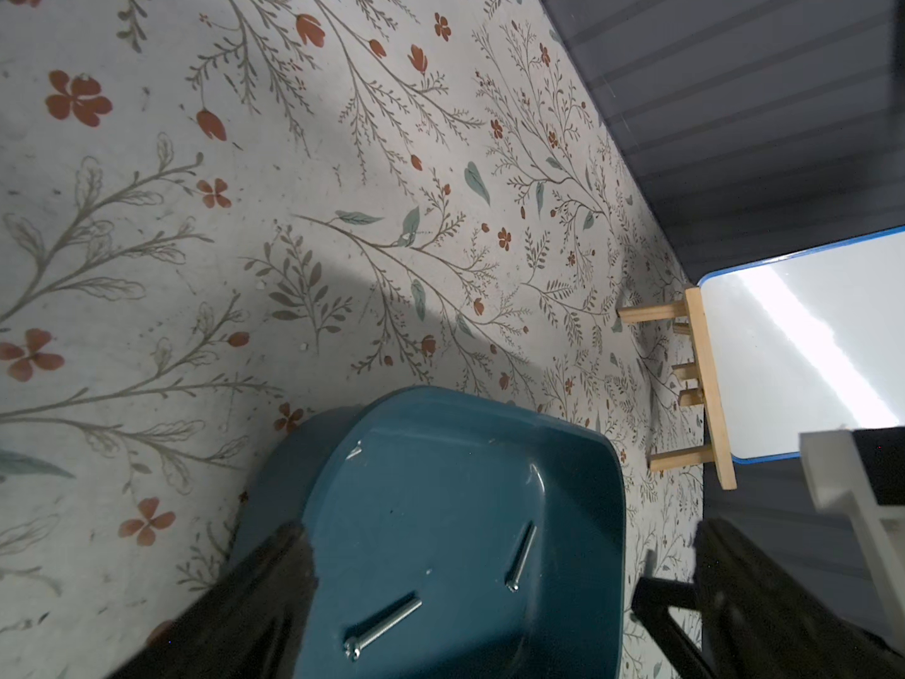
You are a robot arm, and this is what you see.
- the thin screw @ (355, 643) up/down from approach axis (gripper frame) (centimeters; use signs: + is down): 12.6
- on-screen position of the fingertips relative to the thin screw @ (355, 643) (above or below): above
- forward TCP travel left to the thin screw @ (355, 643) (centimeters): 4.2
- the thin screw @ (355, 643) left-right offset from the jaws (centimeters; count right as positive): -6.4
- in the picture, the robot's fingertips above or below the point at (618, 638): above
